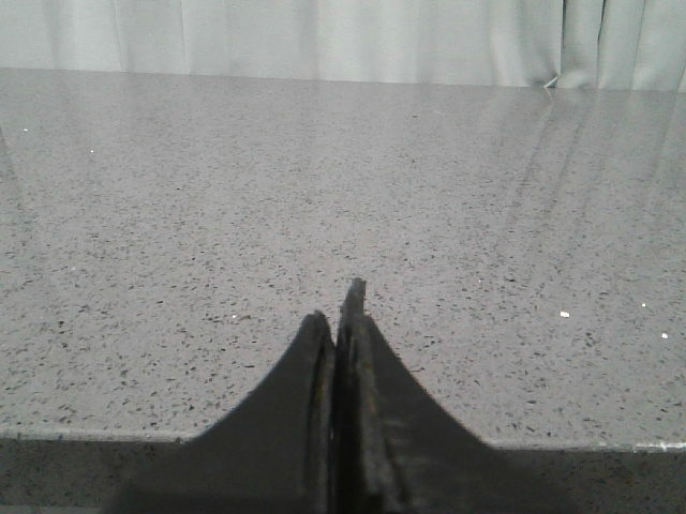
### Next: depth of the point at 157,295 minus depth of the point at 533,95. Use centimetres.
-44.7cm

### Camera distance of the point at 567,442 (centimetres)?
19.0cm

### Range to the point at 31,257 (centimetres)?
29.3cm

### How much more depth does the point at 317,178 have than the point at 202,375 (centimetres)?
20.1cm

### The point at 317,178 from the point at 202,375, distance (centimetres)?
22.8cm

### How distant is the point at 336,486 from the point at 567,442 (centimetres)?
13.0cm

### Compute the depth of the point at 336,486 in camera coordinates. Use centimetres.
9.4cm

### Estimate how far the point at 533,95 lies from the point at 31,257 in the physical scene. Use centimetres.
63.0cm

